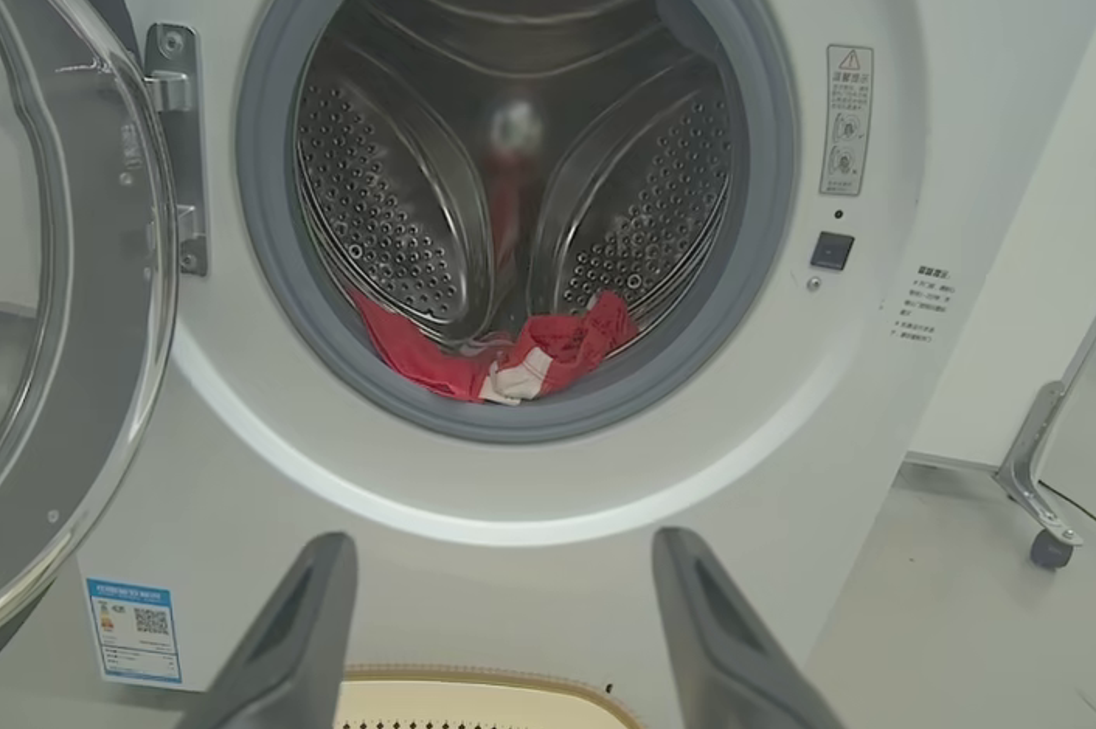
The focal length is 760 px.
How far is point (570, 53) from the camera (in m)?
0.668
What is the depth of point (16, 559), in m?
0.293
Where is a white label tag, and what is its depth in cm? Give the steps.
Location: (135, 618)
Edge pixels: (95, 636), (174, 628)
Size in pixels = √((174 − 95)² + (636 − 628)²) = 79 px
Real size ≈ 6.5 cm
Depth = focal length × real size / size in pixels = 760 × 6.5 / 79 = 62.5 cm
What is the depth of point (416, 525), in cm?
53.8
